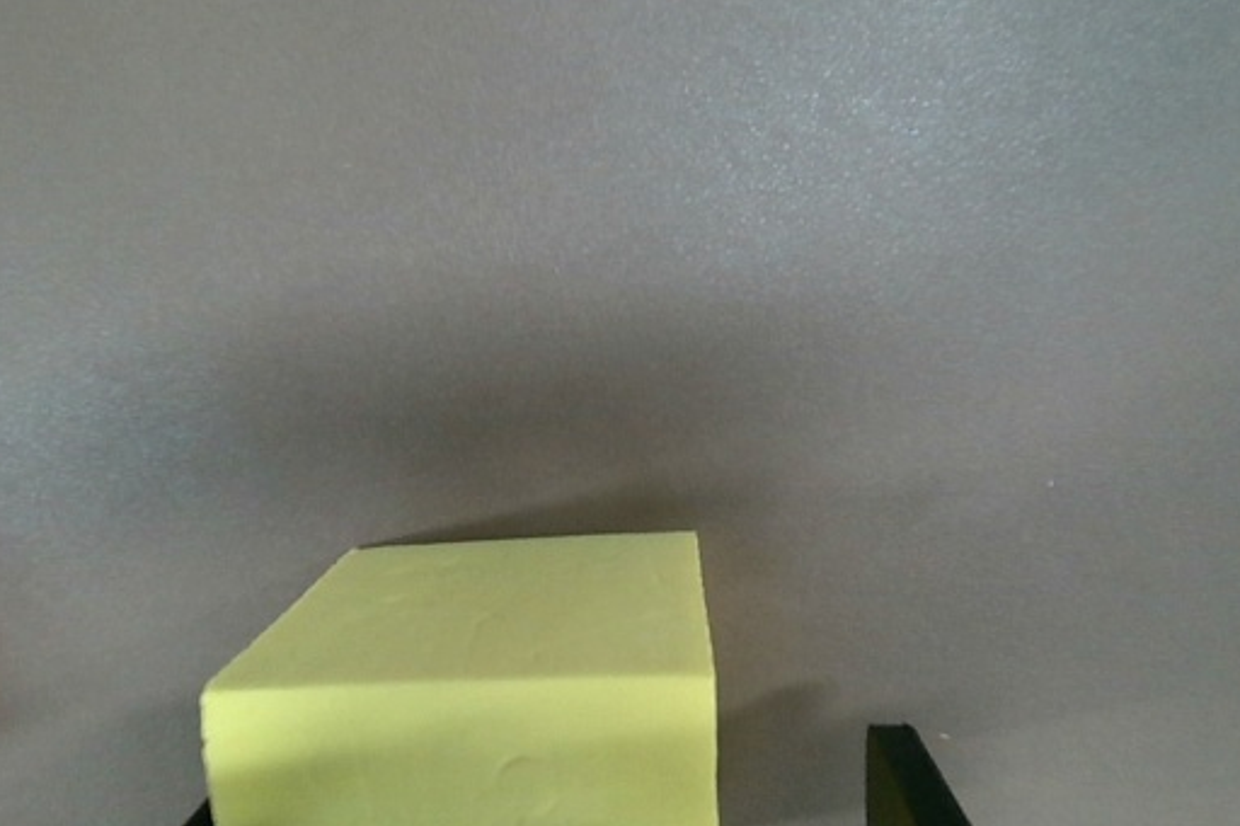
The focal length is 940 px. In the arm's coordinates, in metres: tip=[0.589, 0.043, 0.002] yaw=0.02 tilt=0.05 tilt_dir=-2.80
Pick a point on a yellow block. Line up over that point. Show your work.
Yellow block: at (480, 790)
Where the gripper would land: (590, 744)
Offset right in the image ≈ -0.007 m
Offset up in the image ≈ 0.022 m, after correcting for the viewing angle (in raw pixels, the point is below the landing spot)
Image right, in the arm's axes = (cos(yaw), sin(yaw)) = (cos(0.02), sin(0.02)) = (1.000, 0.020)
Image up, in the arm's axes = (-sin(yaw), cos(yaw)) = (-0.020, 1.000)
Move = offset right × image right + offset up × image up = -0.007 × (1.000, 0.020) + 0.022 × (-0.020, 1.000) = (-0.007, 0.022) m
Goal = tip + move = (0.589, 0.043) + (-0.007, 0.022) = (0.582, 0.065) m
Distance to move = √((-0.007)² + 0.022²) = 0.023 m
Lined up before moving (within 0.02 m)? 0.023 ≥ 0.02, so no
